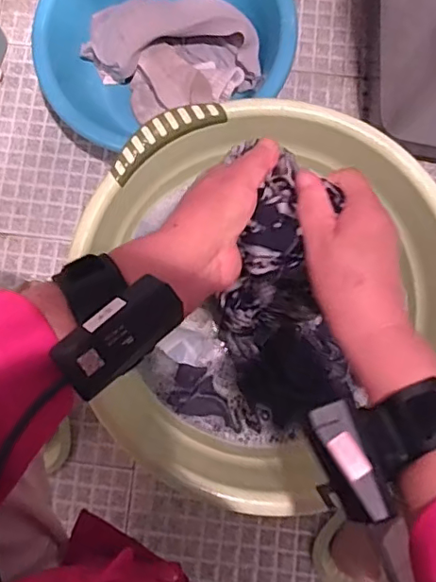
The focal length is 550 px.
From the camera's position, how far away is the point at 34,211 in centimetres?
78.3

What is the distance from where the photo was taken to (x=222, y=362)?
2.298ft

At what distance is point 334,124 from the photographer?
62.3cm

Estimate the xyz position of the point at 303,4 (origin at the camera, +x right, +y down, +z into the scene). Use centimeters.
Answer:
(13.3, -44.5, 81.5)

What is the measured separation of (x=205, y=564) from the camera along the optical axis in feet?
2.484

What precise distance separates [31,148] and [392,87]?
51.3cm

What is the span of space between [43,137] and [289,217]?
540mm

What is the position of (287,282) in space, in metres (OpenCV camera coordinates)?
(0.059, -0.009, 0.478)

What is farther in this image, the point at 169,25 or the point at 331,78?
the point at 331,78

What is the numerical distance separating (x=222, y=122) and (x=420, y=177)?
232 mm

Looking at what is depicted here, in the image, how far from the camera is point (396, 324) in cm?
36.4

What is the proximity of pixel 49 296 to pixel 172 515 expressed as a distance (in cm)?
53.0

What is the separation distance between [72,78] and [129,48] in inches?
3.88

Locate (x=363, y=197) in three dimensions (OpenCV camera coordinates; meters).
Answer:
(0.100, -0.066, 0.383)

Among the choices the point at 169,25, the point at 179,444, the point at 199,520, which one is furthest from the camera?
the point at 199,520

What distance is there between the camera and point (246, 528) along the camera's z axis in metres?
0.766

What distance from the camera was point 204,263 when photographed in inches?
13.98

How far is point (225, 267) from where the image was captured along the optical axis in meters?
0.368

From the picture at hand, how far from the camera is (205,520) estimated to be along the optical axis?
2.503ft

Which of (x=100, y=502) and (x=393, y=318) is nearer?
(x=393, y=318)

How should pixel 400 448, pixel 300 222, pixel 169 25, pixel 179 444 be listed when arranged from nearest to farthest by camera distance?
1. pixel 400 448
2. pixel 300 222
3. pixel 179 444
4. pixel 169 25

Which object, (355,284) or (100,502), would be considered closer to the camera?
(355,284)

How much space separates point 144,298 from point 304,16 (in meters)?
0.701
